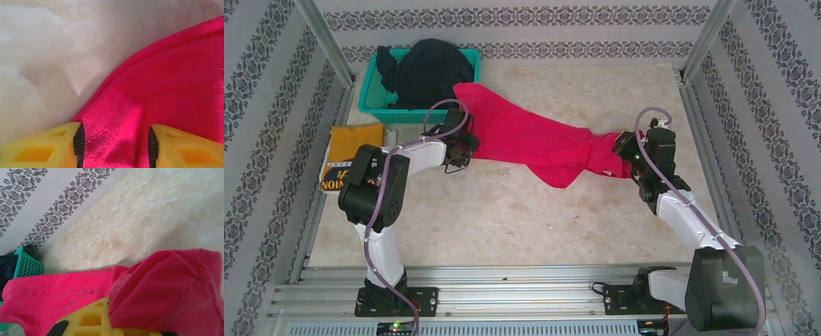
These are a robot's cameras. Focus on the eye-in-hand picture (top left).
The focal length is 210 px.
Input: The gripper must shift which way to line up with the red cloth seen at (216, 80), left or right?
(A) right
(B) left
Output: (A) right
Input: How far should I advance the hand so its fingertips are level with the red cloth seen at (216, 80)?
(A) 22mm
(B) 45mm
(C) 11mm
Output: (A) 22mm
